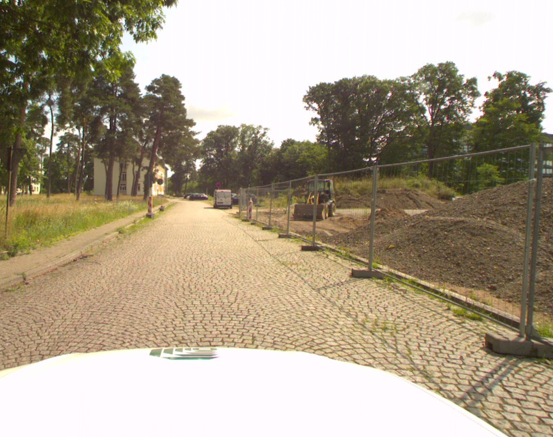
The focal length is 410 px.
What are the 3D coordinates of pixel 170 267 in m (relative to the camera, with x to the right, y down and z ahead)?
(-2.22, 0.99, 8.20)

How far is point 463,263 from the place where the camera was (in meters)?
9.97

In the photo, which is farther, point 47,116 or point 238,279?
point 47,116

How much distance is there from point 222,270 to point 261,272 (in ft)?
2.43

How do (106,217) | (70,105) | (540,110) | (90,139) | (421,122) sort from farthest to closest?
(421,122) > (540,110) > (90,139) > (70,105) > (106,217)

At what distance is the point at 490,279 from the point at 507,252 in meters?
0.95

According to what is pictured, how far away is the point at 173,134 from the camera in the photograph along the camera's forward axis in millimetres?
56413

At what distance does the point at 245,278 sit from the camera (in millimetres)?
7443

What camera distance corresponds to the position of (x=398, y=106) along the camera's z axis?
281 feet

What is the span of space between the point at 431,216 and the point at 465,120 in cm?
7957

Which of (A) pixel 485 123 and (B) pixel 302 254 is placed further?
(A) pixel 485 123

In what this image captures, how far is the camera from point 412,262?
10.5 metres

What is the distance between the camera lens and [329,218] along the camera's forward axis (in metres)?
27.8

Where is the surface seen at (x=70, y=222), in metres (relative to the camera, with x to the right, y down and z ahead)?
(-8.12, 0.22, 14.91)

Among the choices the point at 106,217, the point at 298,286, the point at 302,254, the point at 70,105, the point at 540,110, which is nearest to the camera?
the point at 298,286

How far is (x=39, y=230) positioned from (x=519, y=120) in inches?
2874

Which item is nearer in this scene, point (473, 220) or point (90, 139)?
point (473, 220)

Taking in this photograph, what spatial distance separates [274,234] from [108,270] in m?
8.93

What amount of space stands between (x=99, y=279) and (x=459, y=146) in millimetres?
82761

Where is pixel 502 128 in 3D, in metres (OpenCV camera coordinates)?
(33.39, -14.07, 74.03)

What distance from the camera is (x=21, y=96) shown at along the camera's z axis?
303 inches

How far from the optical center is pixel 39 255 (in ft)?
29.7

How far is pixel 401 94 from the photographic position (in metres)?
85.3
